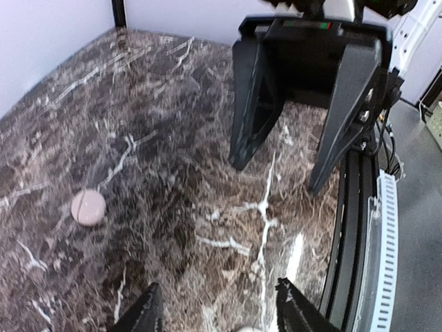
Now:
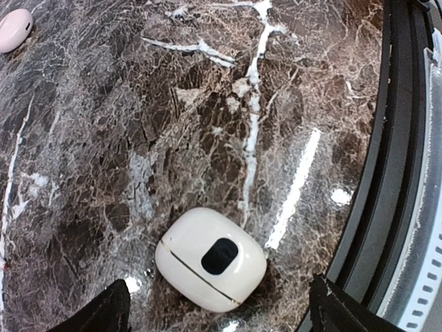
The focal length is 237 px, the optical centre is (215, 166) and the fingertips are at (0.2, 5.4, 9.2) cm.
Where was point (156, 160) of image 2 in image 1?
[217, 309]
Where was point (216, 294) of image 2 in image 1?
out of view
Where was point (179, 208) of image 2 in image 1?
[231, 330]
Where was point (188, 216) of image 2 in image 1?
out of view
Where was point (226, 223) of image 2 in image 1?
out of view
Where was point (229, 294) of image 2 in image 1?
out of view
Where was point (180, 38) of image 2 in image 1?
[219, 237]
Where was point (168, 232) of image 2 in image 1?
out of view
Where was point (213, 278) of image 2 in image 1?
out of view
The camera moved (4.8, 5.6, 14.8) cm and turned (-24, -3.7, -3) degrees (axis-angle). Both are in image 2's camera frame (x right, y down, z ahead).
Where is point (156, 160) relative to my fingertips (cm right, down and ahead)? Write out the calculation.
Match in image 1: (217, 309)
Lens distortion: noticeable, but triangulation still works here
With the camera's turn undone = (217, 309) rotated by (24, 3.7, 3) degrees = (227, 196)
Parallax in x = 227 - 156 = 71 px
Pixels from centre = 227 - 215 = 12 px
Depth = (focal length * move right - pixels from centre * move ahead) / parallax = (237 * 4.8 - 12 * 14.8) / 71 = (1137.6 - 177.6) / 71 = 960 / 71 = 13.5 cm
Right of the camera = (x - centre x) * depth / focal length = (156 - 215) * 13.5 / 237 = -3.4 cm
Down from the camera = (y - centre y) * depth / focal length = (160 - 166) * 13.5 / 237 = -0.3 cm
From the fingertips = (right, down, depth) - fingertips = (-3.4, -0.3, 13.5) - (0.2, 5.4, 9.2) = (-3.6, -5.7, 4.3) cm
If I closed now, would that point be between the fingertips? no
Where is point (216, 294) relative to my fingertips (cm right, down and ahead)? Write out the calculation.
Match in image 1: out of view, so can't triangulate
Depth ~ 10.1 cm
Right of the camera ~ 0.1 cm
Down from the camera ~ 6.0 cm
From the fingertips = (right, down, depth) - fingertips = (0.1, 6.0, 10.1) - (0.2, 5.4, 9.2) = (-0.1, 0.6, 0.9) cm
If I closed now, would that point be between the fingertips? maybe
